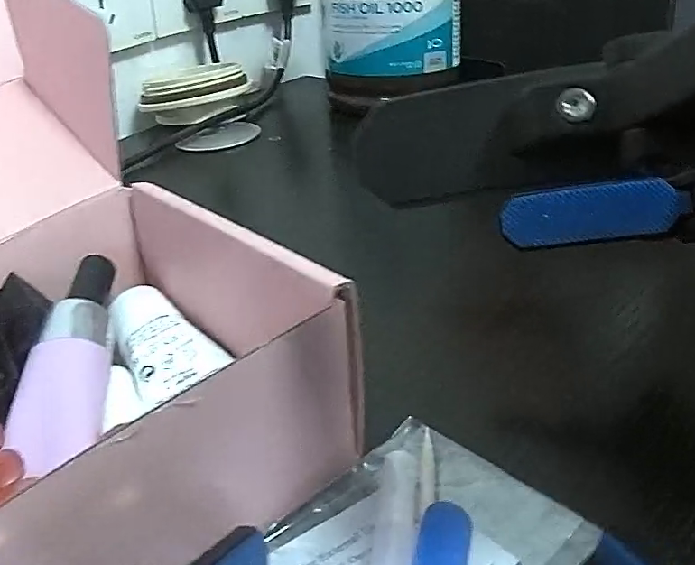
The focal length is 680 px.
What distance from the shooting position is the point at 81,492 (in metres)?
0.121

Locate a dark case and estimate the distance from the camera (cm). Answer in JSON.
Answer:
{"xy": [611, 3], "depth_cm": 42.0}

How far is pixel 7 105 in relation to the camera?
265 millimetres

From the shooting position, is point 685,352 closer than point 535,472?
No

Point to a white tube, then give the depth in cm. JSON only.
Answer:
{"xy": [160, 346], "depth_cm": 20.8}

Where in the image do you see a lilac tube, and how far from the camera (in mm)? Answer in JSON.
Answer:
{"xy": [60, 391], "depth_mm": 182}

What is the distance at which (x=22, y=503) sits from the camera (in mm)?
112

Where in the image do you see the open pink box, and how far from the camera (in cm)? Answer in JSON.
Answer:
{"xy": [88, 544], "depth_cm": 12.5}

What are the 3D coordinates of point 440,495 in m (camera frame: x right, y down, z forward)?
(0.024, 0.056, 0.171)

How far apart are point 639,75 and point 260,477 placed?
0.121 m

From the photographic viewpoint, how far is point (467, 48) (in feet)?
1.679

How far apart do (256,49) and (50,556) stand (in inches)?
20.68

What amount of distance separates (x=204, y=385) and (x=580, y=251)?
0.203 metres

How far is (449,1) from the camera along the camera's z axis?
17.27 inches

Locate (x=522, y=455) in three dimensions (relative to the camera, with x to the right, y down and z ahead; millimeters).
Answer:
(50, 49, 184)

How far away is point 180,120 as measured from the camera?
485 millimetres

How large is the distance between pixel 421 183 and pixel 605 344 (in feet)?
0.470

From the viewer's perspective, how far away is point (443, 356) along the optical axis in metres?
0.228

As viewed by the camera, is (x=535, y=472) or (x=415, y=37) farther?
(x=415, y=37)

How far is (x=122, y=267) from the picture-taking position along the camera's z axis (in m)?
0.238

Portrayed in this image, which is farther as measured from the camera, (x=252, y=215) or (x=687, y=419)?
(x=252, y=215)

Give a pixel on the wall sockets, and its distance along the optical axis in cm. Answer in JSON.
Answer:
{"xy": [172, 8], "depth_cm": 50.2}
